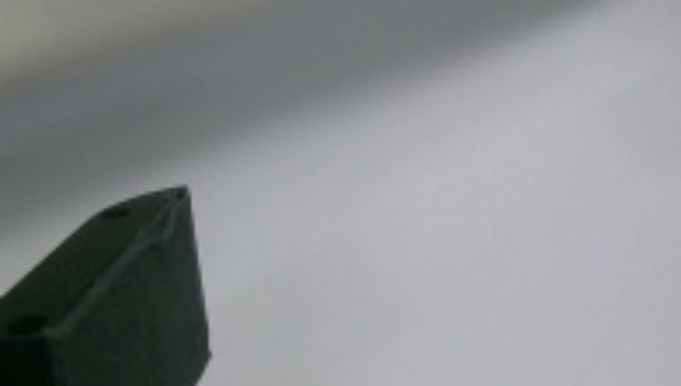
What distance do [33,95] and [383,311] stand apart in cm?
11.6

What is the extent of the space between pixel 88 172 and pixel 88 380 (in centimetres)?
14.6

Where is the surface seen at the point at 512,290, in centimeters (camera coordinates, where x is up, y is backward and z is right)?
(-3.0, -22.6, 5.3)

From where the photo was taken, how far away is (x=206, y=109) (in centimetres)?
23.8

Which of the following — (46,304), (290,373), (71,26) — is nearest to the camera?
(46,304)

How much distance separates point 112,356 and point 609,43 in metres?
0.279

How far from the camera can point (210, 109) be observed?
0.239 meters

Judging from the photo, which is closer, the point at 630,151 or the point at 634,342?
the point at 634,342

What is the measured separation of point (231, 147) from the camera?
23.2 centimetres

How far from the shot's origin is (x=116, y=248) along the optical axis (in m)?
0.089

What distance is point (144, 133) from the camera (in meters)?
0.227

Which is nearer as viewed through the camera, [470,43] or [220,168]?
[220,168]

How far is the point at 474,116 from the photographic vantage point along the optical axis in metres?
0.266

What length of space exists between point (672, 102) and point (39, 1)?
9.21 inches

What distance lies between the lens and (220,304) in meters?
0.201

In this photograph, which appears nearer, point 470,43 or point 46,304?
point 46,304

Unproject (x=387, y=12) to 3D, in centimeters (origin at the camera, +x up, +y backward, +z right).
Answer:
(6.6, -28.5, 1.8)

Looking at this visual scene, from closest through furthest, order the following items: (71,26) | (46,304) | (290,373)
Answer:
(46,304)
(290,373)
(71,26)

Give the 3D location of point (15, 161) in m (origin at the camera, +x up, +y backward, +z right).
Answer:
(0.008, -0.211, -0.086)

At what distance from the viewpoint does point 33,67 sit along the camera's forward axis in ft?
0.758

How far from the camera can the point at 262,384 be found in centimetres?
19.1

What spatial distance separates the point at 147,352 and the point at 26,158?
140mm

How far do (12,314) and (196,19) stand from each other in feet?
0.639
